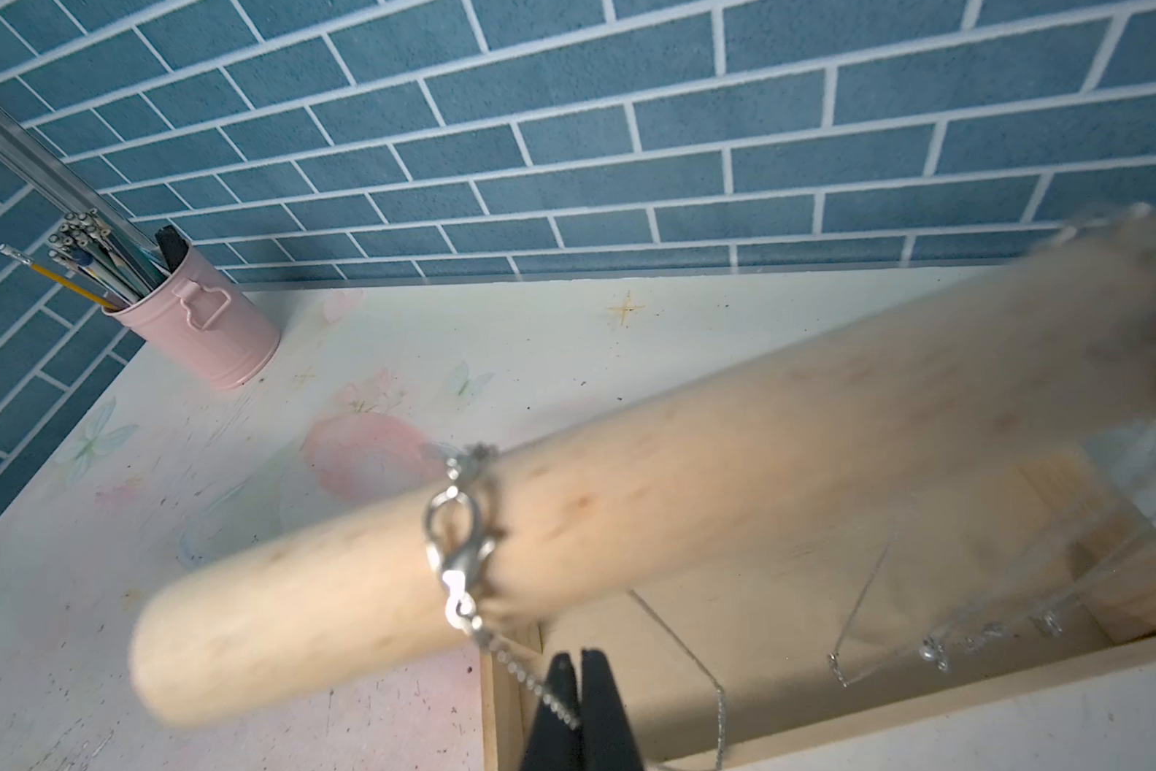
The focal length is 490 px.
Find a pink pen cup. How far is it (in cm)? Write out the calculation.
Location: (193, 318)
Edges: (169, 357), (234, 287)
Apparent span = sqrt((234 - 169)**2 + (357 - 287)**2) = 96 px
Real span ~ 8.9 cm
Depth = focal length * real span / apparent span = 490 * 8.9 / 96 = 45.4 cm
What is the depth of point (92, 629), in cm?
40.7
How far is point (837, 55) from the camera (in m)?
0.29
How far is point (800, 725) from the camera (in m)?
0.24
